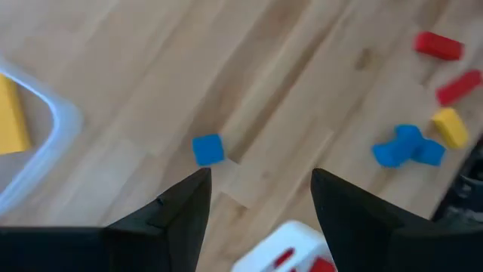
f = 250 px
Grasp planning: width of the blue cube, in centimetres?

3.5 centimeters

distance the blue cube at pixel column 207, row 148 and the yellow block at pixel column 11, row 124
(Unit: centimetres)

19.5 centimeters

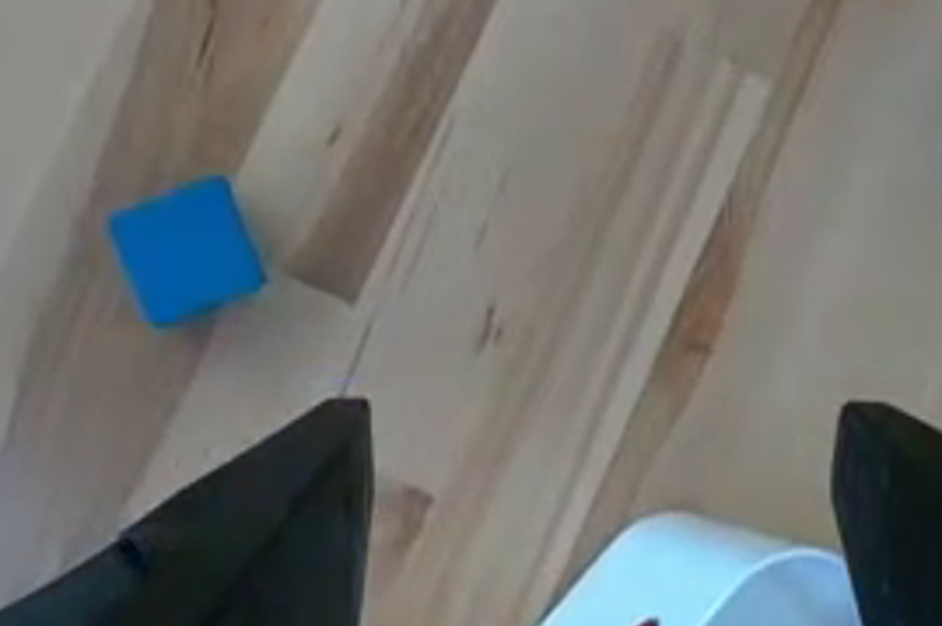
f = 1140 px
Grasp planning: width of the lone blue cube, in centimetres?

3.4 centimeters

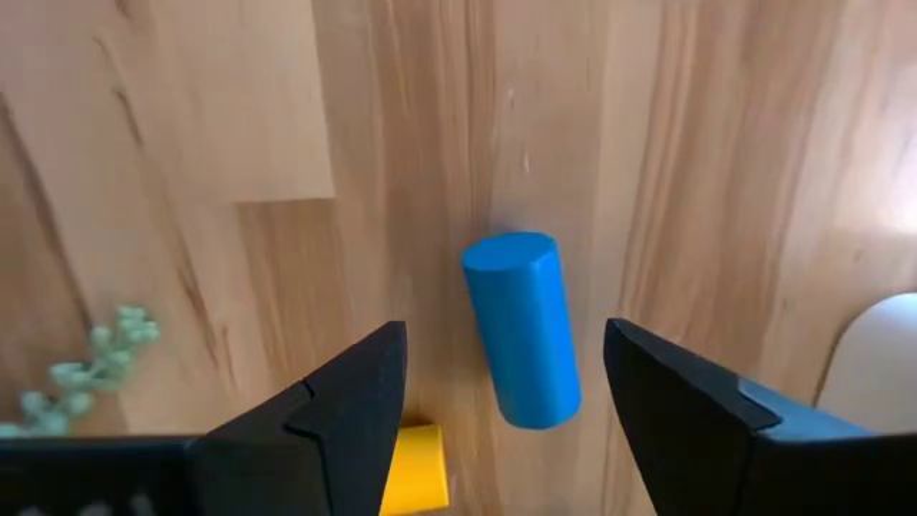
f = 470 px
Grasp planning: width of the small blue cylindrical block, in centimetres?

2.9 centimeters

